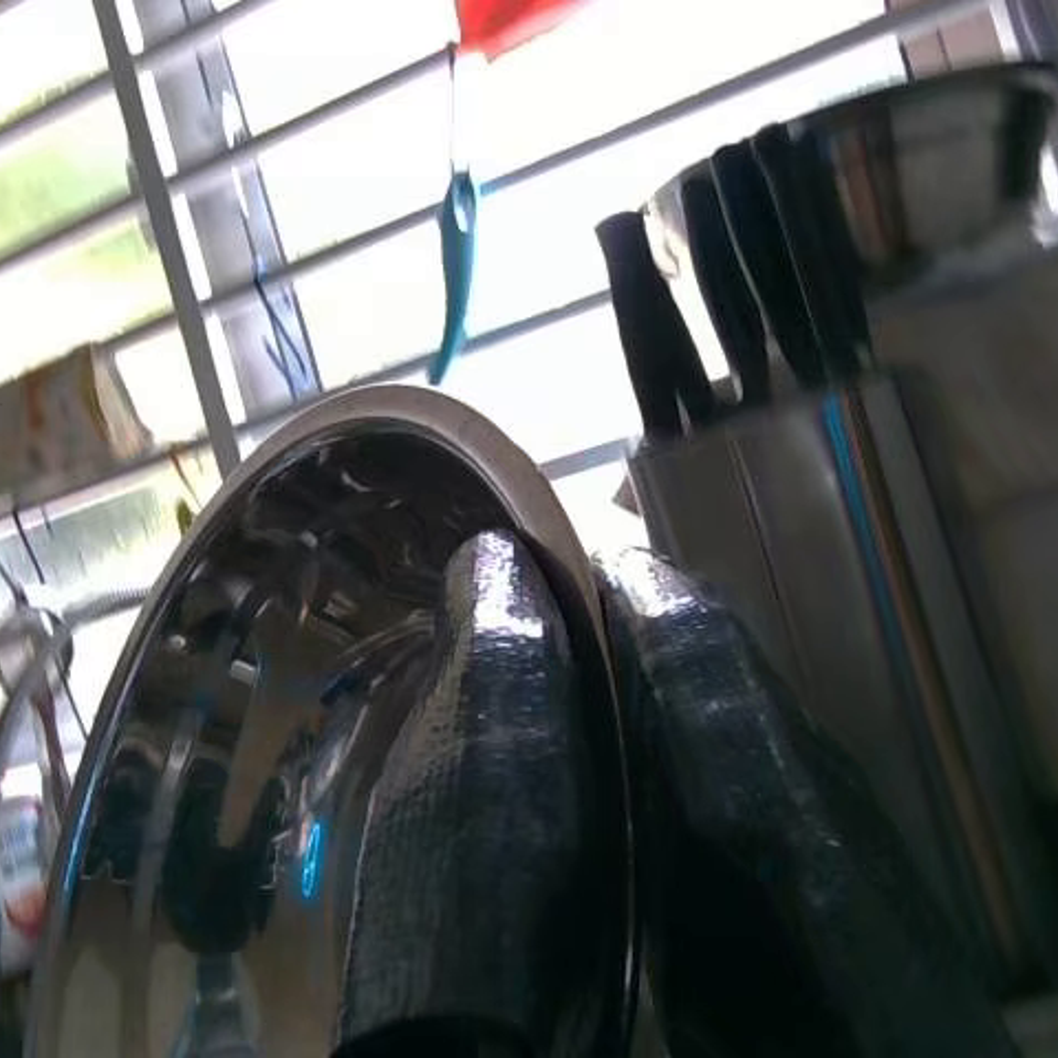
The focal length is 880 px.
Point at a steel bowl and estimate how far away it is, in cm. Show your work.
Position in the image: (931, 159)
Edge pixels: (914, 82), (988, 235)
Span in pixels = sqrt((988 - 914)^2 + (235 - 82)^2) = 170 px
True span ≈ 7.6 cm
Depth = focal length * true span / span in pixels = 880 * 7.6 / 170 = 39.3 cm
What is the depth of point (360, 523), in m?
0.177
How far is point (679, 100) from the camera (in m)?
0.594
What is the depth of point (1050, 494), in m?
0.382
